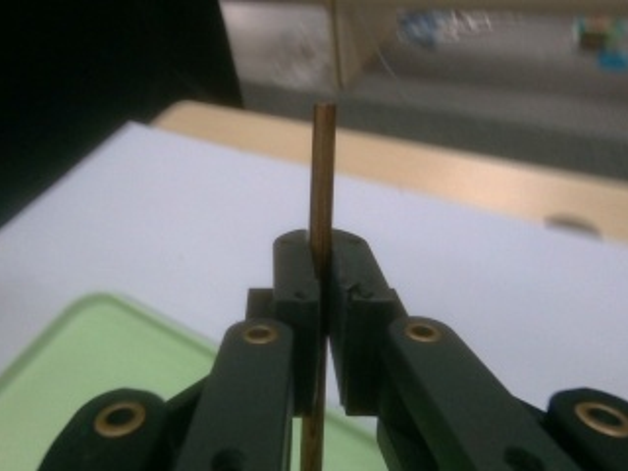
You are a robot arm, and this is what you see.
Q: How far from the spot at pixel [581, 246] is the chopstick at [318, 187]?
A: Roughly 13.3 inches
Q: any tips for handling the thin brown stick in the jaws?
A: grip lightly, don't bend it
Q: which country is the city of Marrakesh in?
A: Marrakesh is in Morocco.
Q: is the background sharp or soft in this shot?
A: It's soft and blurry, with little detail in the things at the back.
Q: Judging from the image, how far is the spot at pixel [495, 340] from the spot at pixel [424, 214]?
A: Roughly 5.2 inches
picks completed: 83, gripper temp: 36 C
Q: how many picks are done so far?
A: 83 picks
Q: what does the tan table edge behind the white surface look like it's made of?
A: light wood or wood laminate
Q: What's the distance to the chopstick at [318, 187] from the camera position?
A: Roughly 4.1 inches
